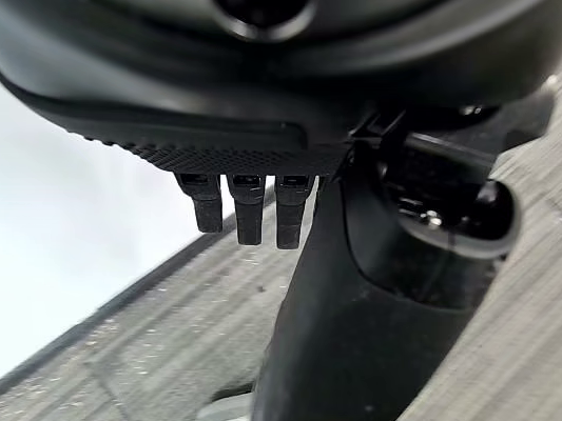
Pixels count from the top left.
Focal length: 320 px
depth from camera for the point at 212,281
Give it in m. That's 0.570 meters.
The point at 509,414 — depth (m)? Estimated at 0.582 meters.
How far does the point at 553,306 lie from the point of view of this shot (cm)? I'd say 65.8 centimeters.
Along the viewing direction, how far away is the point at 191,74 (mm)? 49 millimeters, roughly.
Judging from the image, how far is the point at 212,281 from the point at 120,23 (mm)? Around 559 millimeters, point to point.
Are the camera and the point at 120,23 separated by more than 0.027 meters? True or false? true
